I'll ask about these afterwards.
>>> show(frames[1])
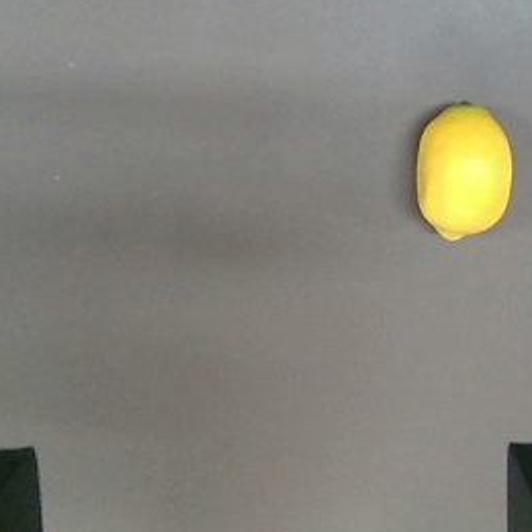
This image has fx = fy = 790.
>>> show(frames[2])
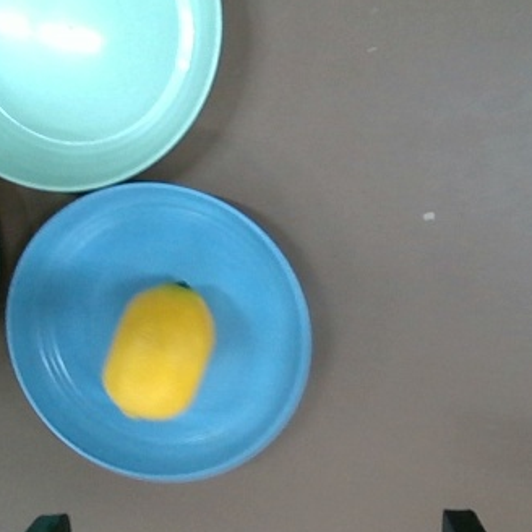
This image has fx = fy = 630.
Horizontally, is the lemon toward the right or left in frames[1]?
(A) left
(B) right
(B)
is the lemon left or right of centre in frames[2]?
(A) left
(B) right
(A)
